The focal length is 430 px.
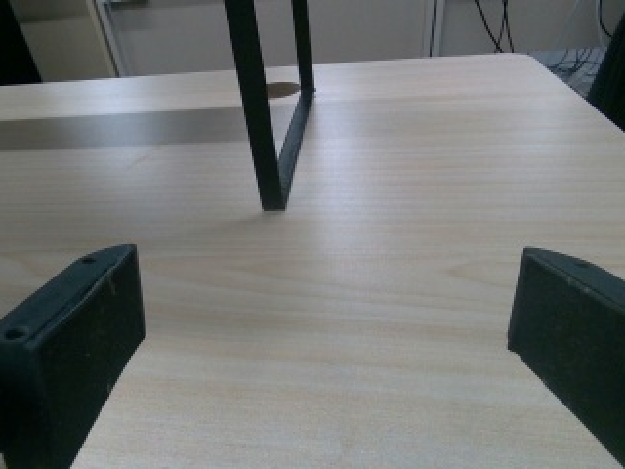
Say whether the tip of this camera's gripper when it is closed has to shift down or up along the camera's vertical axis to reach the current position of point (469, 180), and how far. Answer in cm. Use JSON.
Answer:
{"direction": "up", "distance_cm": 3.4}

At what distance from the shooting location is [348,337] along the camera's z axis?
0.143 m

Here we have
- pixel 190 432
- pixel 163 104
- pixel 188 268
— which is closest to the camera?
pixel 190 432

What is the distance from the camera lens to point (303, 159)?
251 millimetres

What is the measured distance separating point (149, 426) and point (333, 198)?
0.133 meters

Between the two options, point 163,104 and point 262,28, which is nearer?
point 163,104

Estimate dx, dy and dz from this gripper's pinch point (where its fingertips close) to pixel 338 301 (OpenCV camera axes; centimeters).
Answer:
(0.8, 1.8, 4.4)

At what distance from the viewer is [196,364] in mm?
137

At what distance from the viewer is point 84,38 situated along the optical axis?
58.61 inches

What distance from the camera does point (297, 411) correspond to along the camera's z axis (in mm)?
122

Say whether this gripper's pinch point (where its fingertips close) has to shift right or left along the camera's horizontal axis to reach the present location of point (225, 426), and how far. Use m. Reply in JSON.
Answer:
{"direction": "left", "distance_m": 0.026}

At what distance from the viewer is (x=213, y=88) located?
0.371m

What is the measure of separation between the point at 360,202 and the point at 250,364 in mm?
103

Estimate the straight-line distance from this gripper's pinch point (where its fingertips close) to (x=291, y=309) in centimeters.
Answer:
4.8

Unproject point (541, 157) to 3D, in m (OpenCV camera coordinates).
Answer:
(0.122, -0.041, 0.236)

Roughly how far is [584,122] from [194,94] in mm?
288

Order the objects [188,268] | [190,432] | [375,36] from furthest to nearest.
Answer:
[375,36], [188,268], [190,432]

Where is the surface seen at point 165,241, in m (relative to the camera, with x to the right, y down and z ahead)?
(-0.069, 0.003, 0.193)

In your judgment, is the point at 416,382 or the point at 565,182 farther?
the point at 565,182

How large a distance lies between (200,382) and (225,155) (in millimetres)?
163

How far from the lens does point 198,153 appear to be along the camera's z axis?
0.878 ft

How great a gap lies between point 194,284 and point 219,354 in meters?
0.038

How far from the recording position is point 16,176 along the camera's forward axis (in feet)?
0.847

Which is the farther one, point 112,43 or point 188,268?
point 112,43

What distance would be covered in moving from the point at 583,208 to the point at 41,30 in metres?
1.847

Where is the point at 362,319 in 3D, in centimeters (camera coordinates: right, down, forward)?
(1.7, 3.0, 14.9)

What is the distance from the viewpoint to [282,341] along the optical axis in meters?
0.143
